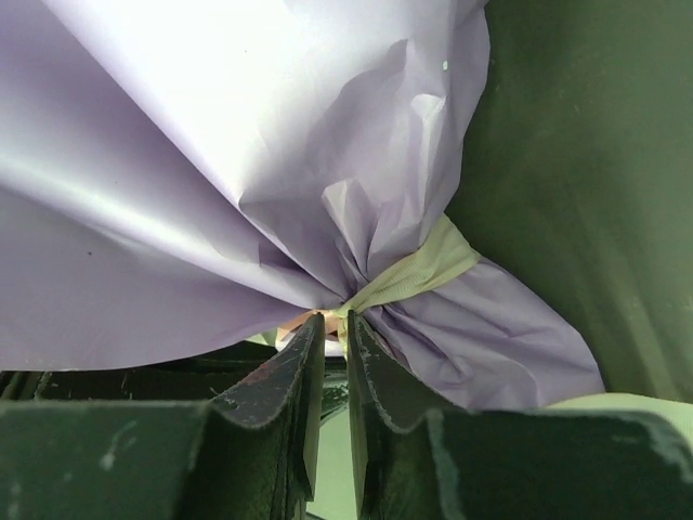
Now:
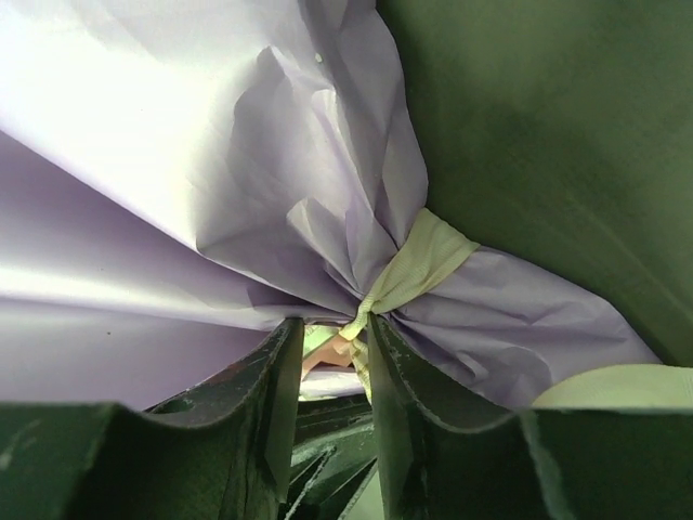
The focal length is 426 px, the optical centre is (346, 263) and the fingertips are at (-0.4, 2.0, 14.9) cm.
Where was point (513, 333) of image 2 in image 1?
[494, 343]
